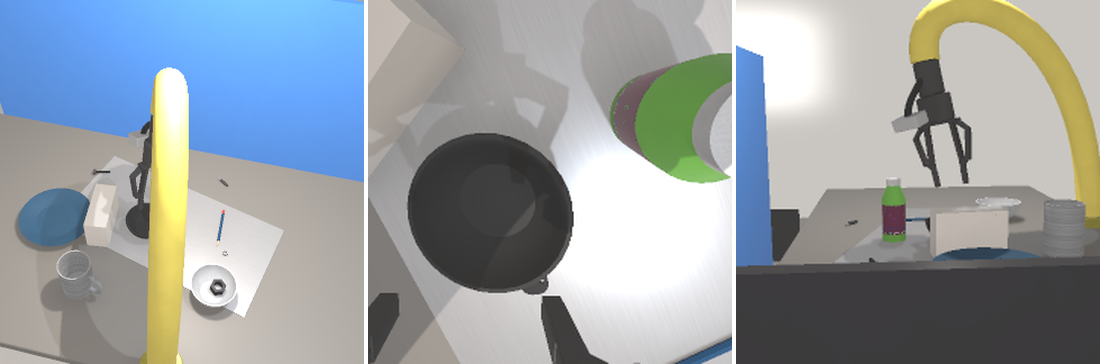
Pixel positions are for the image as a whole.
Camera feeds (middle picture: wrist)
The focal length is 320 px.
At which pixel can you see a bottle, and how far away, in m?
[731,123], 0.100 m

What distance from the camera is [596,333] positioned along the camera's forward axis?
0.263 m

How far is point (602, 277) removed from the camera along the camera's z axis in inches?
9.88

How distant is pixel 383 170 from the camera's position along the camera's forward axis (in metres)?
0.233

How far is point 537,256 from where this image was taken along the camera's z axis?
0.222 metres

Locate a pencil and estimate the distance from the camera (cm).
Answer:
(726, 345), 25.5 cm

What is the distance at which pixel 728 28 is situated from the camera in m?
0.212

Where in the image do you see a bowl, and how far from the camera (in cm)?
(489, 212), 23.6 cm

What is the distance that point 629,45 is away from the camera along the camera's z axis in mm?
213

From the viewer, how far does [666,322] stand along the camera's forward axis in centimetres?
25.9

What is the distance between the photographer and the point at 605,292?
254 millimetres
